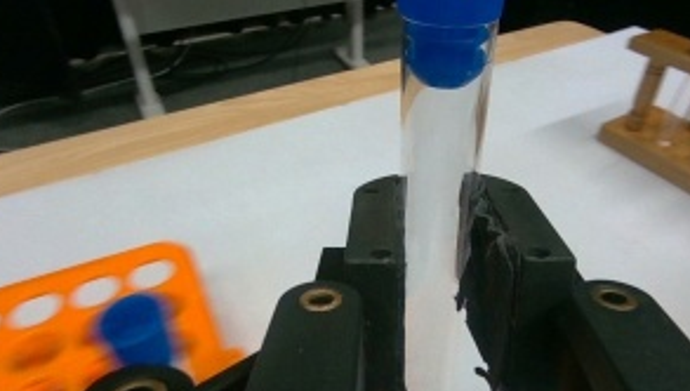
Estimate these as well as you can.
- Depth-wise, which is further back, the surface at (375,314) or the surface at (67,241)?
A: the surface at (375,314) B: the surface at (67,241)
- B
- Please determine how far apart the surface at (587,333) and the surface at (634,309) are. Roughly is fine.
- 9 millimetres
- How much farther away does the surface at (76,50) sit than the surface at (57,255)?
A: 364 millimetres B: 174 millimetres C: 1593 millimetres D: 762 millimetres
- C
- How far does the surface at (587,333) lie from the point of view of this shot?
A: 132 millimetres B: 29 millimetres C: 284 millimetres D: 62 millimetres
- D
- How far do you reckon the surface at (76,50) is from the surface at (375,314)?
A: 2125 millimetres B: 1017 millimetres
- A
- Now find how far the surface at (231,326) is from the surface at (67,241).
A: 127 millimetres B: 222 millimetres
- A
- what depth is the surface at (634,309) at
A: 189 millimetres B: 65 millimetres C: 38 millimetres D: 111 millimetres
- B
